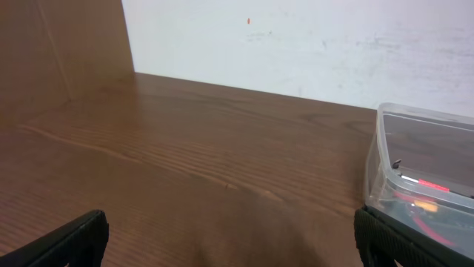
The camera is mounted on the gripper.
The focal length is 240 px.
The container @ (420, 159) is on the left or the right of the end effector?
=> It's right for the container @ (420, 159).
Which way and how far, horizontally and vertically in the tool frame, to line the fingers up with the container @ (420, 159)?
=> Go 0.281 m to the right and 0.124 m down.
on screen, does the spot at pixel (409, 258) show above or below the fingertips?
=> The spot at pixel (409, 258) appears below the fingertips in the photo.
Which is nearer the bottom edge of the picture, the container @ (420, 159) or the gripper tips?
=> The gripper tips are nearer the bottom of the picture than the container @ (420, 159).
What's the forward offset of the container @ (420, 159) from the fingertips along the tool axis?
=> Approximately 0.244 m.
